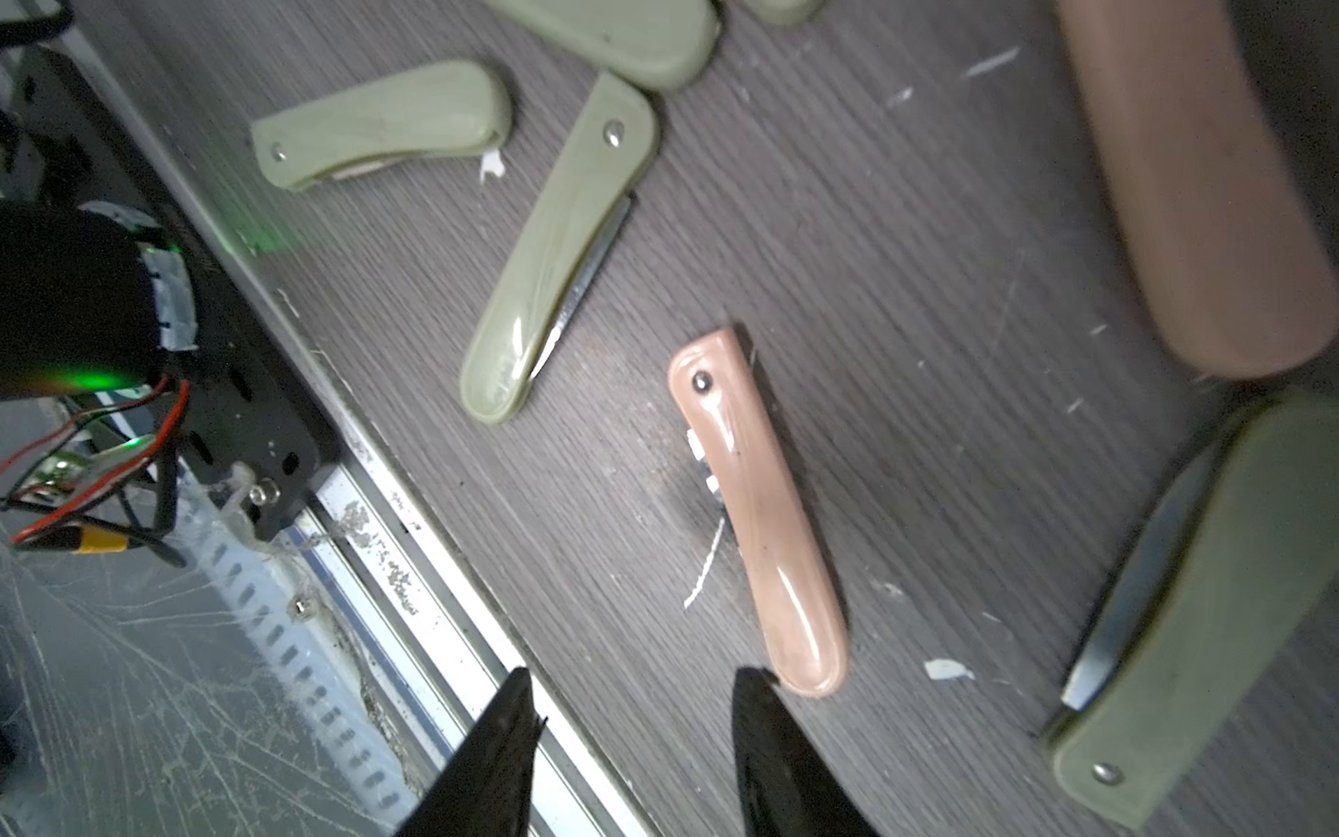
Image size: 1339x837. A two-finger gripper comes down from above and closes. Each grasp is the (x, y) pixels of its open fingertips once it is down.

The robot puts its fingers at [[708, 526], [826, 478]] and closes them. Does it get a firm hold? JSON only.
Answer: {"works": true}

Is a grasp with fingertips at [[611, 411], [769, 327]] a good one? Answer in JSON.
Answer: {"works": false, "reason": "slips"}

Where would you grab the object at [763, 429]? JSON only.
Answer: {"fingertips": [[699, 533], [845, 490]]}

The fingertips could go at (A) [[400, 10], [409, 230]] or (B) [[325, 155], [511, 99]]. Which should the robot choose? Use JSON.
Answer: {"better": "A", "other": "finger_hits_object"}

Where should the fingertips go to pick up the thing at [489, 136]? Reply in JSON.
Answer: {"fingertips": [[386, 220], [405, 22]]}

